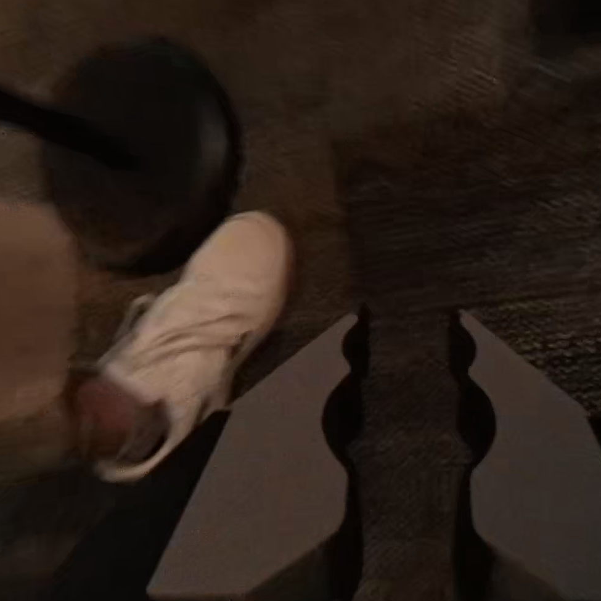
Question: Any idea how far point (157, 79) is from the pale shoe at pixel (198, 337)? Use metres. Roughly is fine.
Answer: Between point (157, 79) and the pale shoe at pixel (198, 337), the distance is 0.28 meters.

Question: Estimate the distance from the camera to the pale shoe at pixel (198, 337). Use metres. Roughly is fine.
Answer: The camera's distance to the pale shoe at pixel (198, 337) comes out to 0.48 meters.

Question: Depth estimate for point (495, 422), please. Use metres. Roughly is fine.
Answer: In this image, the depth of point (495, 422) is roughly 0.08 meters.

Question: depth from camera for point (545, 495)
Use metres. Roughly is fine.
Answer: The camera's distance to point (545, 495) comes out to 0.07 meters.

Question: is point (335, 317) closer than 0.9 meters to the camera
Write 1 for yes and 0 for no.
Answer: 1

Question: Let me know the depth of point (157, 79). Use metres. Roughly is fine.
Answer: Point (157, 79) lies at roughly 0.58 meters from the camera.

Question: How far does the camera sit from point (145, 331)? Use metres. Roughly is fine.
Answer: Point (145, 331) has a depth from the camera of 0.48 meters.

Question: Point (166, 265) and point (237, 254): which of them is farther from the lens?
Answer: Measured from the camera, the farther of point (166, 265) and point (237, 254) is point (166, 265).

